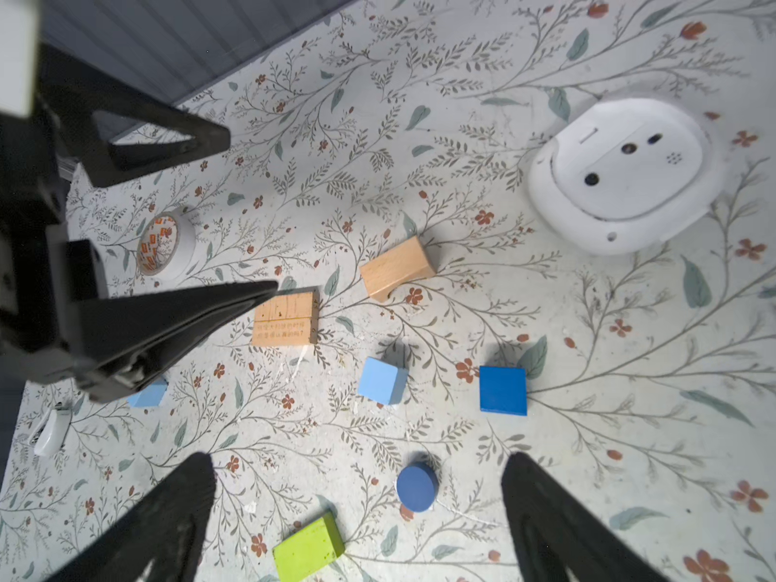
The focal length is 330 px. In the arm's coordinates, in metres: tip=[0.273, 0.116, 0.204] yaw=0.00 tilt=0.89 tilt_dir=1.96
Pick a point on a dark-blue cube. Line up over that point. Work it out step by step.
Dark-blue cube: pixel (503, 391)
Spot straight below the gripper: (461, 427)
Error right in the image ≈ 0.036 m
Error up in the image ≈ 0.025 m
Image right, in the arm's axes = (cos(yaw), sin(yaw)) = (cos(0.00), sin(0.00)) = (1.000, 0.000)
Image up, in the arm's axes = (-sin(yaw), cos(yaw)) = (0.000, 1.000)
Move = error right · image right + error up · image up = 0.036 · (1.000, 0.000) + 0.025 · (0.000, 1.000) = (0.036, 0.025) m
New position = tip + move = (0.273, 0.116) + (0.036, 0.025) = (0.309, 0.141) m
Distance to move = √(0.036² + 0.025²) = 0.044 m
Already lined up (within 0.02 m)? 0.044 ≥ 0.02, so no
